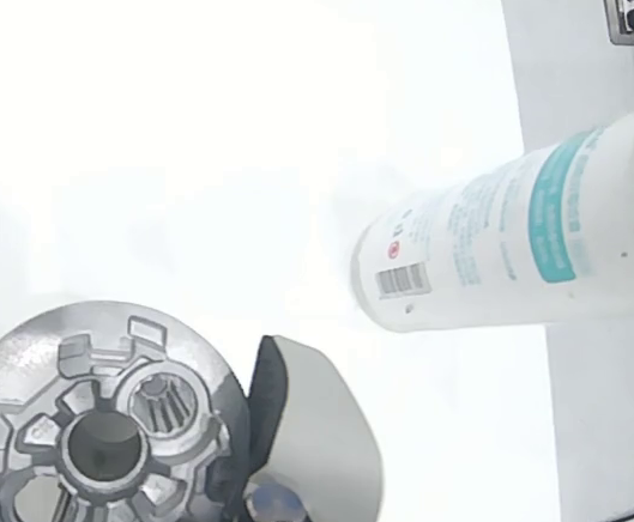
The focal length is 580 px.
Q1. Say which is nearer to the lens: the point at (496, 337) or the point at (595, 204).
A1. The point at (595, 204).

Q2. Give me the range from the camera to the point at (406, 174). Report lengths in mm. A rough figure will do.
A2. Close to 211 mm.

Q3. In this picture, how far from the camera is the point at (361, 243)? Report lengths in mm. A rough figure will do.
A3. Depth: 200 mm.

